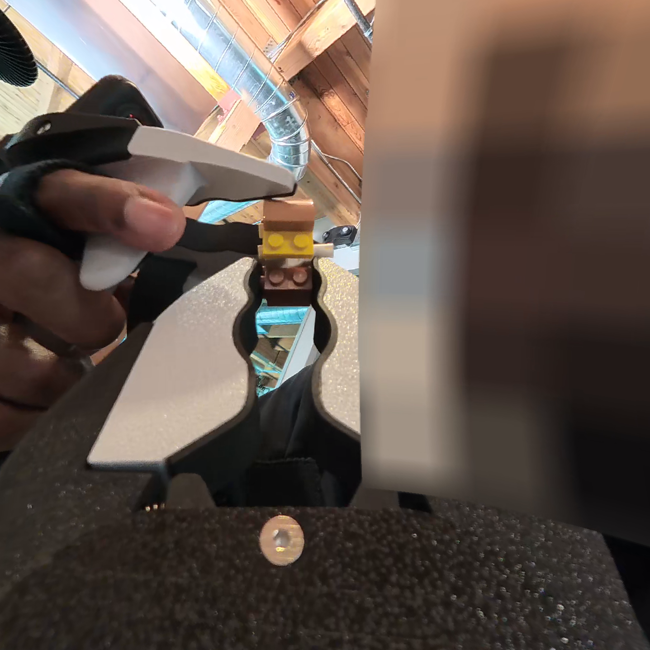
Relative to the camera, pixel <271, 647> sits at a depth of 0.043 m.
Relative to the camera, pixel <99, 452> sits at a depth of 0.062 m.
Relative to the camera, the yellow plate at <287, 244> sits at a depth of 0.114 m.
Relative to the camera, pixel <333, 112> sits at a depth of 2.722 m.
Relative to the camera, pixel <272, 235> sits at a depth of 0.113 m.
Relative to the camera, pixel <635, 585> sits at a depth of 0.207 m.
